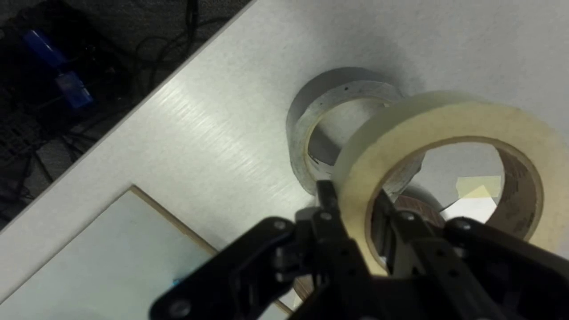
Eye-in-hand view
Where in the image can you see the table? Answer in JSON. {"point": [213, 142]}
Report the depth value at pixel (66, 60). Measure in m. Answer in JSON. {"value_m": 0.830}
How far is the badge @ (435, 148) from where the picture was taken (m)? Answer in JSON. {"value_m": null}
